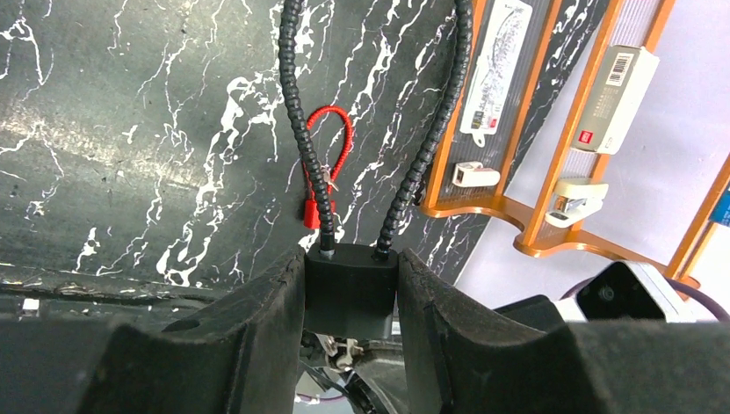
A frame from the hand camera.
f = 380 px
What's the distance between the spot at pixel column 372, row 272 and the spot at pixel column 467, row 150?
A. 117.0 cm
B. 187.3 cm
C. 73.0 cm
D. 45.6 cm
D
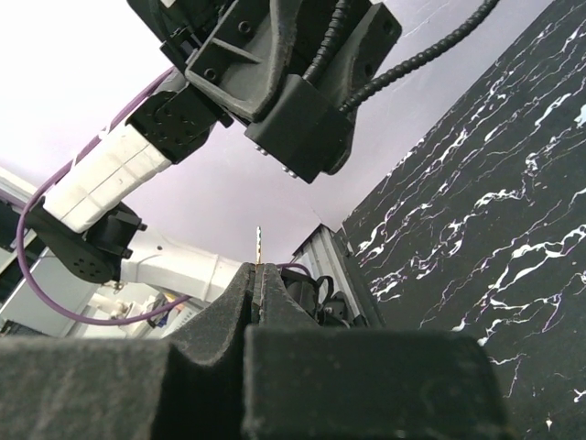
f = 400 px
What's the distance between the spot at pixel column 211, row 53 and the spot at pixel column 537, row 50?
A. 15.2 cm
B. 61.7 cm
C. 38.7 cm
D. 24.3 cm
B
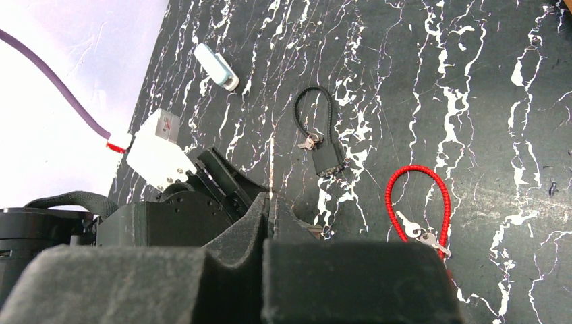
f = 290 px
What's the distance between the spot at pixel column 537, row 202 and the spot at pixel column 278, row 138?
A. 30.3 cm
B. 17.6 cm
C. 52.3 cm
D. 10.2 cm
A
